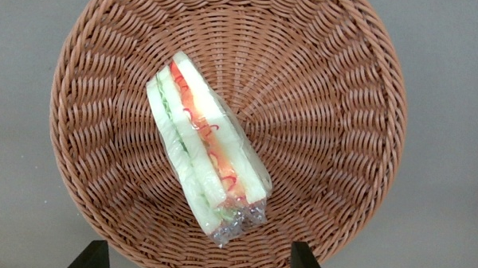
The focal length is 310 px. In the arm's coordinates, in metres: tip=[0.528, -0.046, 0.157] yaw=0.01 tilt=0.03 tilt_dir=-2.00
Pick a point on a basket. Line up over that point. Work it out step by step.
Basket: pixel (287, 41)
Where the gripper would land: (205, 224)
Error right in the image ~ 0.068 m
Error up in the image ~ 0.122 m
Image right, in the arm's axes = (cos(yaw), sin(yaw)) = (cos(0.01), sin(0.01)) = (1.000, 0.010)
Image up, in the arm's axes = (-sin(yaw), cos(yaw)) = (-0.010, 1.000)
Move = error right * image right + error up * image up = 0.068 * (1.000, 0.010) + 0.122 * (-0.010, 1.000) = (0.067, 0.123) m
Goal = tip + move = (0.528, -0.046) + (0.067, 0.123) = (0.595, 0.077) m
Distance to move = sqrt(0.067**2 + 0.123**2) = 0.140 m
Already lined up (within 0.02 m)? 0.140 >= 0.02, so no
